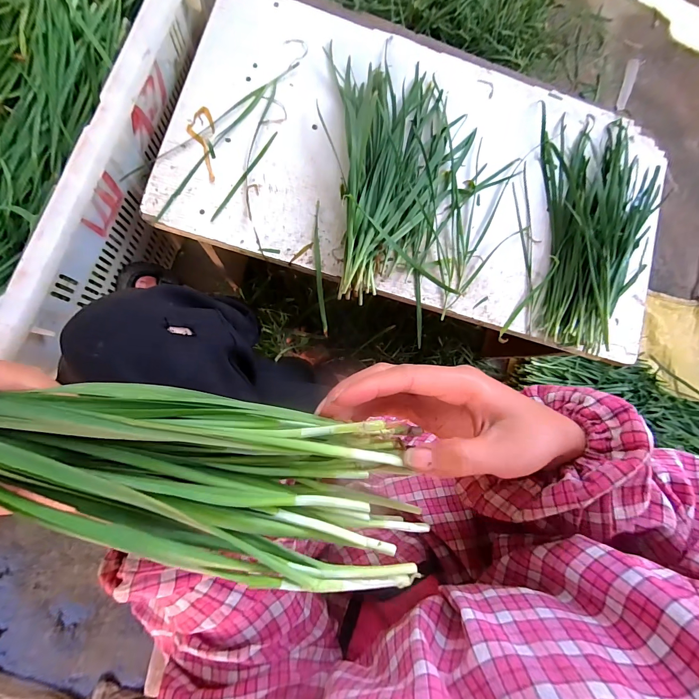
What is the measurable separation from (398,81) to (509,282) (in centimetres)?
32.7

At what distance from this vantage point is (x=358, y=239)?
42.9 centimetres

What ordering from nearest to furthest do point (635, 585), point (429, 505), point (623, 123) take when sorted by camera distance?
1. point (635, 585)
2. point (429, 505)
3. point (623, 123)

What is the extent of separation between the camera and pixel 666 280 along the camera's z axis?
815 mm

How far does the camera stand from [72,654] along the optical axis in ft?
1.913

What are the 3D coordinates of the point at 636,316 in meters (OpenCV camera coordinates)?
(0.421, -0.048, 0.500)

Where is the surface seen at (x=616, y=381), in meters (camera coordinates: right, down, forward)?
(0.570, 0.067, 0.728)

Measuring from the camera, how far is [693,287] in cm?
81.7

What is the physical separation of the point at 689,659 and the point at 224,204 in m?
0.534

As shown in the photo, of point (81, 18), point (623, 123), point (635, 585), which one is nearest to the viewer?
point (635, 585)

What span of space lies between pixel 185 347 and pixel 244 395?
0.061 metres

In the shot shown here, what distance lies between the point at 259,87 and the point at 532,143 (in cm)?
40.0

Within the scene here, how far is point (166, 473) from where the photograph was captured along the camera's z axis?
5.30 inches

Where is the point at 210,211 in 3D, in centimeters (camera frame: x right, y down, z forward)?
(-18.0, -17.8, 44.2)

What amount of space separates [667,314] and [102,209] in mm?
1139

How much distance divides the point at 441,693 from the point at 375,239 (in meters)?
0.414

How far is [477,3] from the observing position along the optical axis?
73.7 centimetres

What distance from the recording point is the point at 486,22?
0.722 metres

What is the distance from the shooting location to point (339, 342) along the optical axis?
678mm

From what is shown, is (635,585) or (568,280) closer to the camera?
(635,585)

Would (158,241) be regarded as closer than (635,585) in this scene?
No

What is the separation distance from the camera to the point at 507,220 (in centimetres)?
49.1

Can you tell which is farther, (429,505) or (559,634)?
(429,505)
